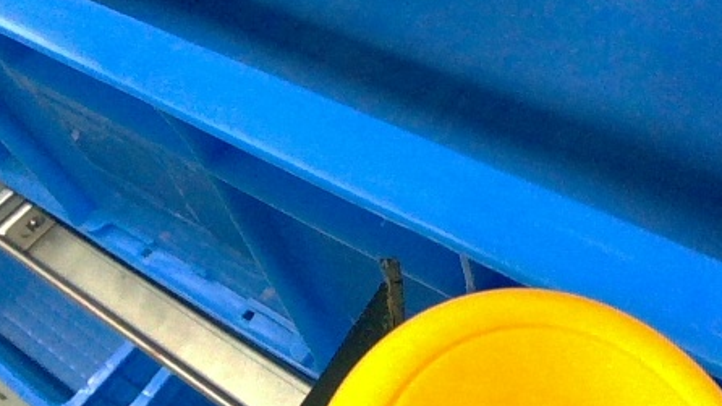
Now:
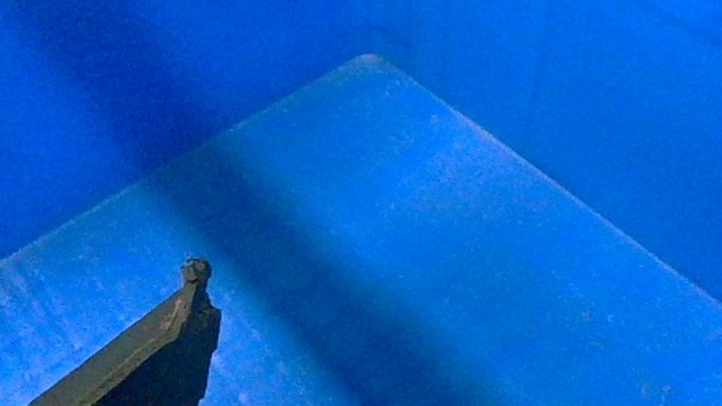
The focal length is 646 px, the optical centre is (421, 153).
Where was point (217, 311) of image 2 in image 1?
on the gripper
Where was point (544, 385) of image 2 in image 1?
[478, 14]
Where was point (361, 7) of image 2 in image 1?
out of view
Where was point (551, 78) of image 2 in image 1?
out of view
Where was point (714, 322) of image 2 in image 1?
out of view
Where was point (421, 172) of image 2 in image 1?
out of view
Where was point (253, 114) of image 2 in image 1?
out of view
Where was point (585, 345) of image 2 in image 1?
out of view
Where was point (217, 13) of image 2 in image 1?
out of view
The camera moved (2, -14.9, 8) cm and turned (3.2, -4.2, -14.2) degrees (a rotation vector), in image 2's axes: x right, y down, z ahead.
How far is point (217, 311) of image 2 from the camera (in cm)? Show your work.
Match in image 1: it moves with the camera, so can't triangulate
Depth ≈ 9.9 cm
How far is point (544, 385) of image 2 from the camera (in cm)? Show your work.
Match in image 1: (478, 14)
Lens distortion: small
Without the rotation = (478, 14) rotated by (-3.2, 4.2, 14.2) degrees = (553, 74)
Parallax in y = 74 − 385 = -311 px
Pixels from centre = 74 − 153 = -79 px
Depth = (focal length × move down − pixels from centre × move ahead) / parallax = (646 × (-14.9) − (-79) × 8) / (-311) = (-9625.4 − (-632)) / (-311) = -8993.4 / (-311) = 28.9 cm
